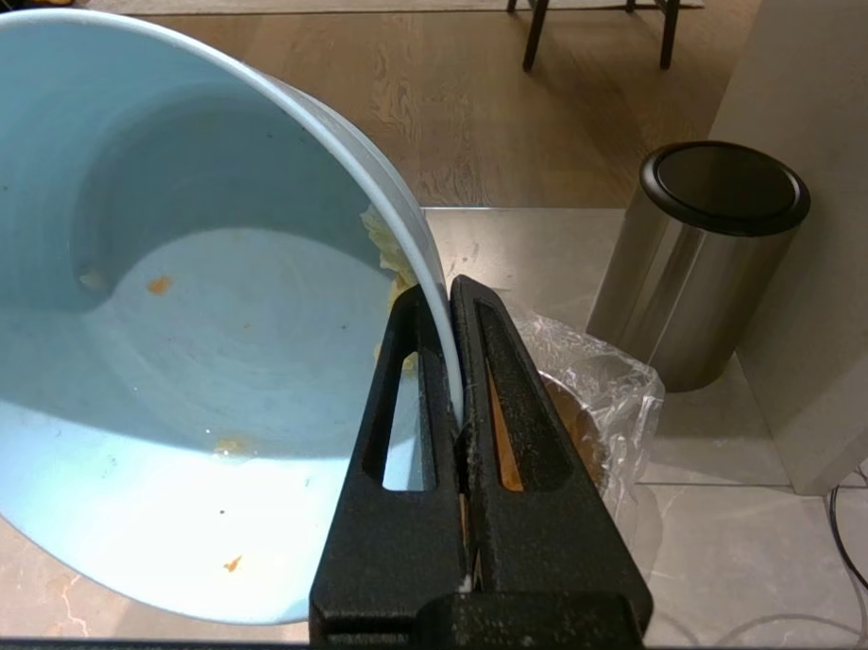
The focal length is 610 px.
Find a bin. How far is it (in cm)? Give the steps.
Pixel: (720, 206)
Edges: (623, 222), (761, 296)
Size in pixels = √((761 − 623)² + (296 − 222)²) = 157 px
True size ≈ 20.1 cm
Depth = focal length × true size / size in pixels = 610 × 20.1 / 157 = 78.1 cm
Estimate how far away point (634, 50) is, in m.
1.735
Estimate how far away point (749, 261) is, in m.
0.738
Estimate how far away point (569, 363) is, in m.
0.585
